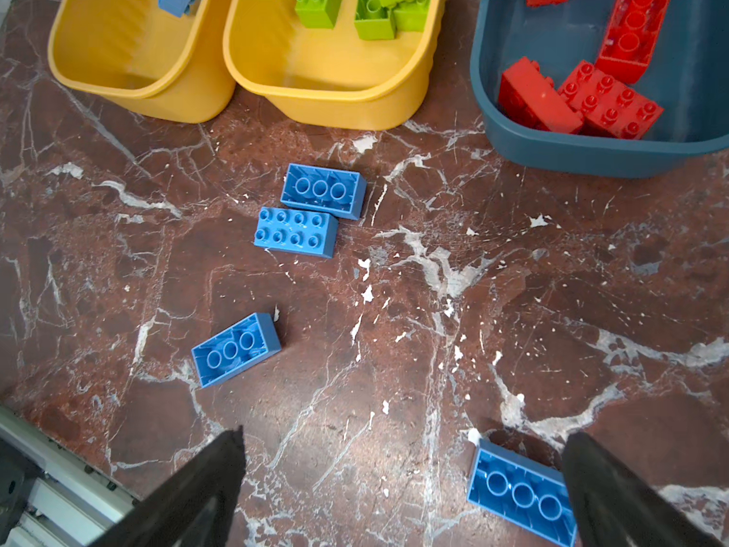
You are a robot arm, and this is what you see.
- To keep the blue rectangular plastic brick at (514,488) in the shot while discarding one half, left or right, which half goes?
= left
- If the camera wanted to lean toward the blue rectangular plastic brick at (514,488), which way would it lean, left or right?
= right
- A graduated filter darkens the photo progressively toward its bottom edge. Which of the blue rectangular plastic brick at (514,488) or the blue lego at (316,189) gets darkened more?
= the blue rectangular plastic brick
